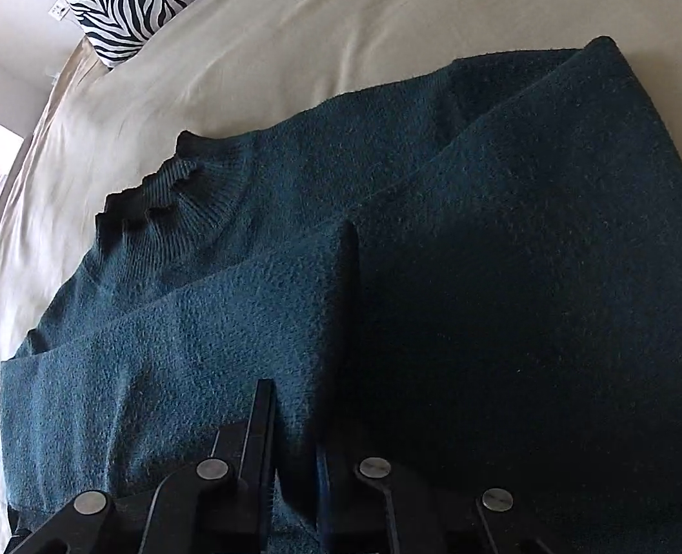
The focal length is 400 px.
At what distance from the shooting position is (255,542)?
0.200ft

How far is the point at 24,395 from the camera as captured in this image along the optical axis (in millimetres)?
239

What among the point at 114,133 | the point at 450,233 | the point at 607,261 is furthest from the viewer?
the point at 114,133

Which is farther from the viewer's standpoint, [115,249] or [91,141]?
[91,141]

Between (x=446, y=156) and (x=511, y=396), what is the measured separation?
85 millimetres

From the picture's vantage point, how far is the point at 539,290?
0.344 ft

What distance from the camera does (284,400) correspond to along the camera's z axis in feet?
0.340

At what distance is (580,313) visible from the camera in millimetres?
96

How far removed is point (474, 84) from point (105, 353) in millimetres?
226

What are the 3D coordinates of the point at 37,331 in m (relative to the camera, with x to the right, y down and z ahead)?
(-0.266, 0.046, 0.276)

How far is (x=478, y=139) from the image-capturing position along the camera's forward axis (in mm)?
128

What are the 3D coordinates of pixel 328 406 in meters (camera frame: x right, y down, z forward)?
(-0.003, 0.033, 0.098)

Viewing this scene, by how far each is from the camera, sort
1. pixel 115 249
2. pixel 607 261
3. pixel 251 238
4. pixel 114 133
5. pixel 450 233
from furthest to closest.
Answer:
1. pixel 114 133
2. pixel 115 249
3. pixel 251 238
4. pixel 450 233
5. pixel 607 261

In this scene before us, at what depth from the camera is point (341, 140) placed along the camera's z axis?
0.571ft

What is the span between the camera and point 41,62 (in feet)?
4.581

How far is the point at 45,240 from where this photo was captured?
362 millimetres

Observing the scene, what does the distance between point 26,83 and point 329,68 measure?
2204mm

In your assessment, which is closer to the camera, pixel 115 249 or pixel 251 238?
pixel 251 238

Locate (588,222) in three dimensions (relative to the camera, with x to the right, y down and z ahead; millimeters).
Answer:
(73, -16, 101)

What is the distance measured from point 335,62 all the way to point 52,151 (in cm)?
57.9

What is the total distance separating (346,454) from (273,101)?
20.4cm

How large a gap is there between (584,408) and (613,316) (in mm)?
25

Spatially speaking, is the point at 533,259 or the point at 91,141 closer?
the point at 533,259
